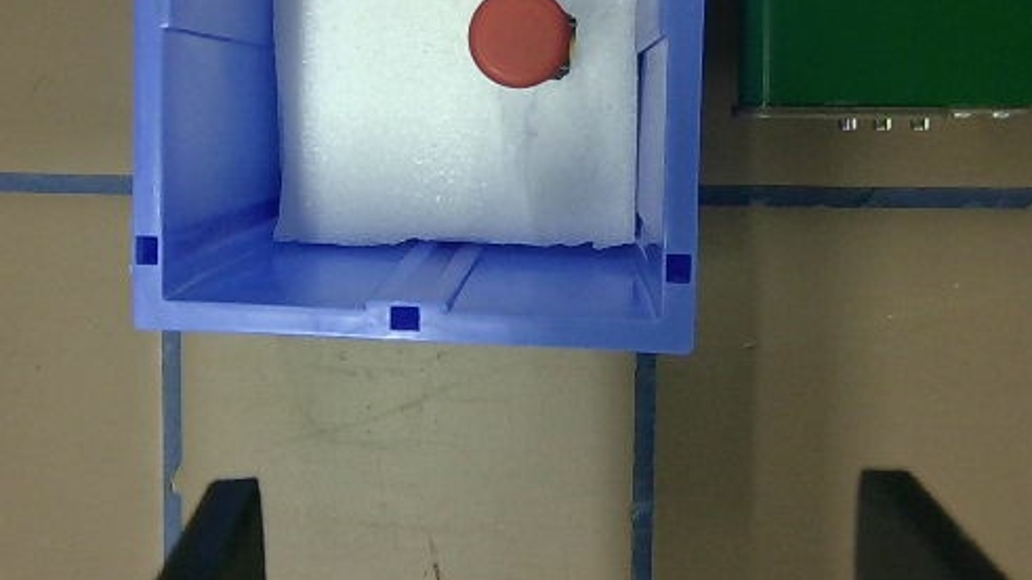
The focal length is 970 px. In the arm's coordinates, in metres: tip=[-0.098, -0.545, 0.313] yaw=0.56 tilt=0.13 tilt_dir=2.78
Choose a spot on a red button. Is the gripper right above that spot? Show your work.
Red button: pixel (520, 26)
Spot straight below the gripper: (559, 308)
Offset right in the picture ≈ -0.013 m
Offset up in the picture ≈ 0.102 m
Picture right, in the arm's axes = (cos(yaw), sin(yaw)) = (cos(0.56), sin(0.56)) = (0.847, 0.531)
Picture up, in the arm's axes = (-sin(yaw), cos(yaw)) = (-0.531, 0.847)
Move = offset right × picture right + offset up × picture up = -0.013 × (0.847, 0.531) + 0.102 × (-0.531, 0.847) = (-0.065, 0.079) m
Goal = tip + move = (-0.098, -0.545) + (-0.065, 0.079) = (-0.163, -0.466) m
Distance to move = √((-0.065)² + 0.079²) = 0.102 m
Lined up (within 0.02 m)? 0.102 ≥ 0.02, so no
